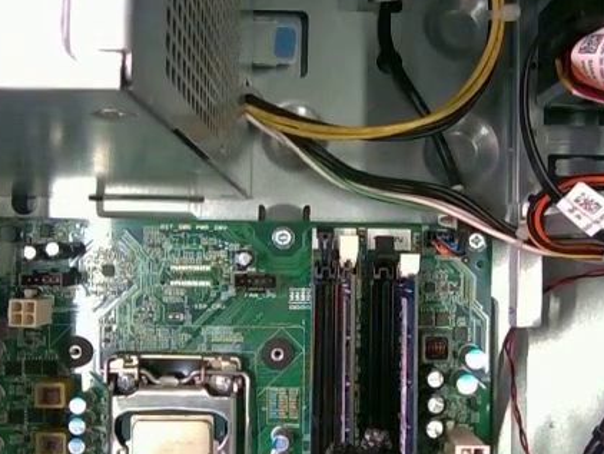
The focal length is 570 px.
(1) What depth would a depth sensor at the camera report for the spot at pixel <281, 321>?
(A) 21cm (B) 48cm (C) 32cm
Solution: (A)
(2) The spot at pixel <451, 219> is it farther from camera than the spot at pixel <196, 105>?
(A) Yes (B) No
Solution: (A)
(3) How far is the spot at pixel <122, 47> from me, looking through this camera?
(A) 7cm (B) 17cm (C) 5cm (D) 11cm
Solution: (A)
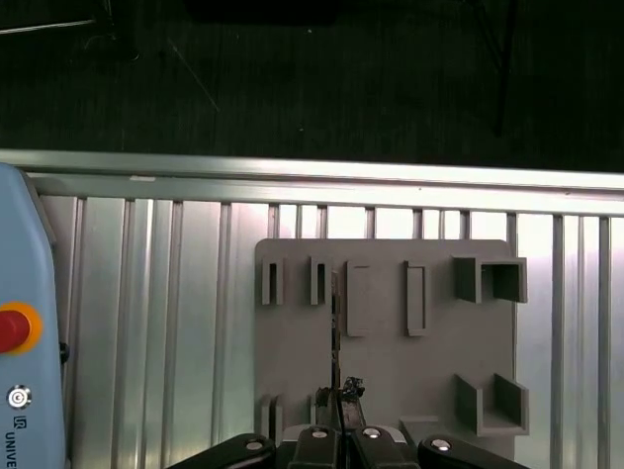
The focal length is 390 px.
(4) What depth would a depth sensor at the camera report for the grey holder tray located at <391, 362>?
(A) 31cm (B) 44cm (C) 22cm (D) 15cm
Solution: (A)
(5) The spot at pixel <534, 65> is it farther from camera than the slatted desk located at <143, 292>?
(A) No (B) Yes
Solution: (B)
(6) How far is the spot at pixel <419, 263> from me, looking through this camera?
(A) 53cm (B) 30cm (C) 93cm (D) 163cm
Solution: (B)
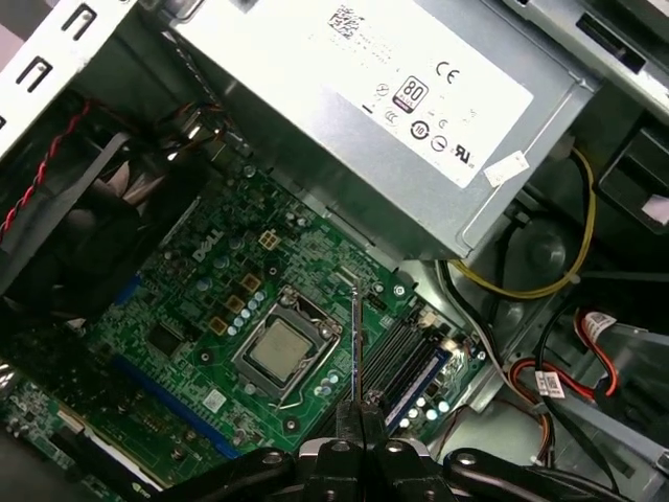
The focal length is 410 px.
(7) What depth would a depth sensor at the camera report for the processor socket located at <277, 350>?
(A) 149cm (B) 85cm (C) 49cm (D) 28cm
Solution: (D)
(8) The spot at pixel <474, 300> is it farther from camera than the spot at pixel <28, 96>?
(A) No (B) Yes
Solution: (B)
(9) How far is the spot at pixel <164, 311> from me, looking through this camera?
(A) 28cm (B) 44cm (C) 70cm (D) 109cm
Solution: (A)
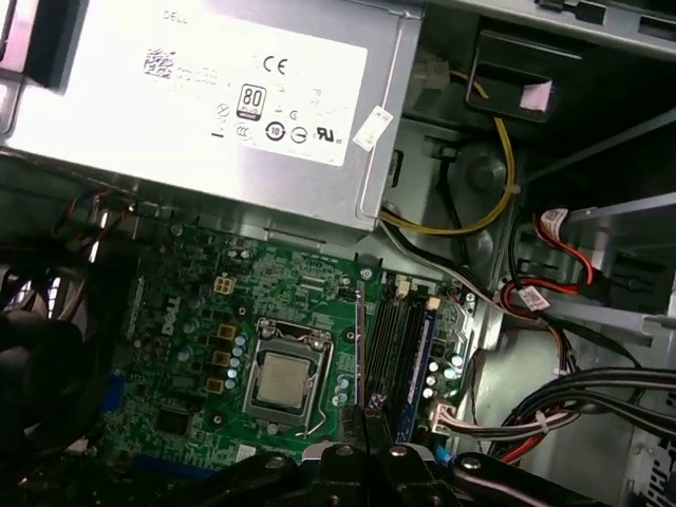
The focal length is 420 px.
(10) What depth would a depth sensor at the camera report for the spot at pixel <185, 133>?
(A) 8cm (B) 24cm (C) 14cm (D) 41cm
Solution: (C)
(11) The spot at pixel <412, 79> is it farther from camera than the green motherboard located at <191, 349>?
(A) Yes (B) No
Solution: (B)
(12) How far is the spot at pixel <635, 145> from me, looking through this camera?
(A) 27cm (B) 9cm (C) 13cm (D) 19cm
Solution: (D)
